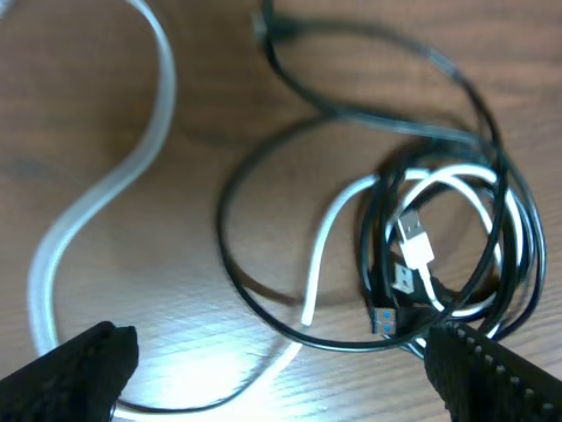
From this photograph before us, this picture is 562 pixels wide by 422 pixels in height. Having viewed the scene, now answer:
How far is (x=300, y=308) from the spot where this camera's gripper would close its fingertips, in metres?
0.095

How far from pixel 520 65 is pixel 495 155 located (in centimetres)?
5.9

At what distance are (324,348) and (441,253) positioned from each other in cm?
8.2

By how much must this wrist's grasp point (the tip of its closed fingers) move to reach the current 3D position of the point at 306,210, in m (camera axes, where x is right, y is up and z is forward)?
(0.013, 0.034, 0.094)

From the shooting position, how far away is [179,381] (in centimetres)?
17.5

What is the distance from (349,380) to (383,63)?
0.542 ft

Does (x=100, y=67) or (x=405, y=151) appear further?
(x=405, y=151)

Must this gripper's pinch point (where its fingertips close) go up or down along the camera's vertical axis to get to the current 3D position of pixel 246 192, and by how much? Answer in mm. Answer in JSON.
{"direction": "up", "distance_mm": 43}

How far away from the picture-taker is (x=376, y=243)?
0.629 ft

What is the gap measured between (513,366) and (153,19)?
7.25 inches

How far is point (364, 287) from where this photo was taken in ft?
0.638

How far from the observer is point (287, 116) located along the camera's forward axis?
0.186m

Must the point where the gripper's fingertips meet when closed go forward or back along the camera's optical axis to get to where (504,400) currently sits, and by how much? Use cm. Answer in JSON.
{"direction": "back", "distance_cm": 2.3}

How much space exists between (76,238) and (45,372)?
0.108 metres

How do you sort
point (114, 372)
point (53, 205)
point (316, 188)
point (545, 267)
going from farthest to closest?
point (545, 267) → point (316, 188) → point (53, 205) → point (114, 372)

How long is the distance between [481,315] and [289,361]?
11.0 centimetres

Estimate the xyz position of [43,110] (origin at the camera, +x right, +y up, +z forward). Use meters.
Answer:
(-0.101, 0.043, 0.162)

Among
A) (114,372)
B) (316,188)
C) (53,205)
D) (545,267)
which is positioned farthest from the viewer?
(545,267)

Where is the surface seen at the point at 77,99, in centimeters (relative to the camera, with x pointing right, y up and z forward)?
(-8.8, 4.8, 16.5)

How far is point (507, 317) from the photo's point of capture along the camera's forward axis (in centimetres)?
21.7

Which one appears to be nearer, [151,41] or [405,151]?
[151,41]

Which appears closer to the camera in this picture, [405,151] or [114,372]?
[114,372]

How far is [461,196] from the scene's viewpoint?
0.209 metres

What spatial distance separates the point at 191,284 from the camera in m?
0.176

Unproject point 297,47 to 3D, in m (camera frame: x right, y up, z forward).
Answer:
(0.008, 0.081, 0.187)

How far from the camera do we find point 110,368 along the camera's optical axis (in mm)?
91

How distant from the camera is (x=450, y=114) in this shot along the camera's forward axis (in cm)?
20.7
